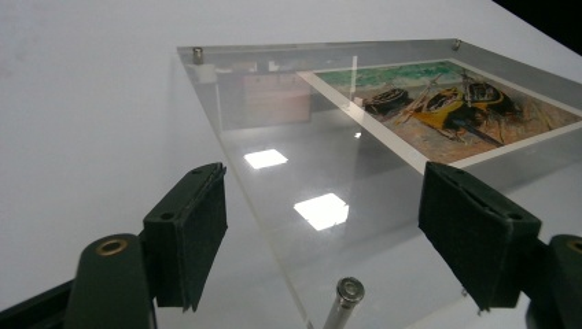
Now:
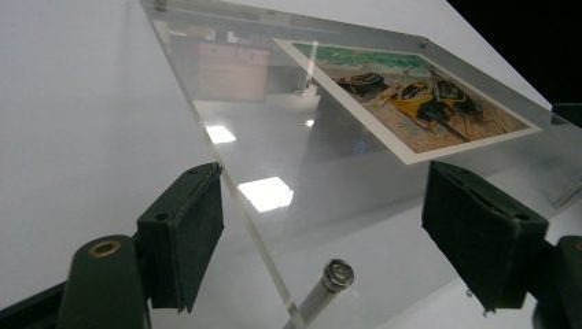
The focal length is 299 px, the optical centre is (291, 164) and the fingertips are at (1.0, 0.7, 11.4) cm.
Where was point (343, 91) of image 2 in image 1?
[365, 112]
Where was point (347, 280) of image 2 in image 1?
[357, 296]
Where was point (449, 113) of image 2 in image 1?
[481, 117]
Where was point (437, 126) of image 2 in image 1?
[465, 134]
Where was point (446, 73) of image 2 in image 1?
[481, 74]
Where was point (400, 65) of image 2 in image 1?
[427, 74]
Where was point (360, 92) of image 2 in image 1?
[382, 111]
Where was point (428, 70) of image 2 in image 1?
[459, 75]
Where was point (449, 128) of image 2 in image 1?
[480, 134]
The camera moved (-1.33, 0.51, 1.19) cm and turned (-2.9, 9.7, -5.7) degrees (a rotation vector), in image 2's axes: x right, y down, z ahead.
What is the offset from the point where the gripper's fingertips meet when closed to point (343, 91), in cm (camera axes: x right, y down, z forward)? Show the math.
Match in image 1: (365, 112)
Lens distortion: small
Without the rotation = (365, 112) rotated by (2.9, -9.7, 5.7) degrees = (319, 103)
Parallax in x = 319 - 343 = -24 px
Pixels from centre = 319 - 291 = 28 px
Depth = (focal length * move right - pixels from centre * move ahead) / parallax = (299 * (-1.33) - 28 * 1.19) / (-24) = (-397.67 - 33.32) / (-24) = -430.99 / (-24) = 18.0 cm
Right of the camera = (x - centre x) * depth / focal length = (343 - 291) * 18.0 / 299 = 3.1 cm
Down from the camera = (y - centre y) * depth / focal length = (91 - 164) * 18.0 / 299 = -4.4 cm
Offset = (right, down, depth) - fingertips = (3.1, -4.4, 18.0) - (1.0, 0.7, 11.4) = (2.1, -5.1, 6.6) cm
Between the fingers? no
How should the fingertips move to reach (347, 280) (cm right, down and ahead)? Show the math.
Match in image 1: (357, 296)
Lens distortion: small
Without the rotation = (357, 296) rotated by (2.9, -9.7, 5.7) degrees = (293, 279)
Parallax in x = 293 - 347 = -54 px
Pixels from centre = 293 - 291 = 2 px
Depth = (focal length * move right - pixels from centre * move ahead) / parallax = (299 * (-1.33) - 2 * 1.19) / (-54) = (-397.67 - 2.38) / (-54) = -400.05 / (-54) = 7.4 cm
Right of the camera = (x - centre x) * depth / focal length = (347 - 291) * 7.4 / 299 = 1.4 cm
Down from the camera = (y - centre y) * depth / focal length = (280 - 164) * 7.4 / 299 = 2.9 cm
Offset = (right, down, depth) - fingertips = (1.4, 2.9, 7.4) - (1.0, 0.7, 11.4) = (0.4, 2.2, -4.0) cm
Between the fingers? maybe
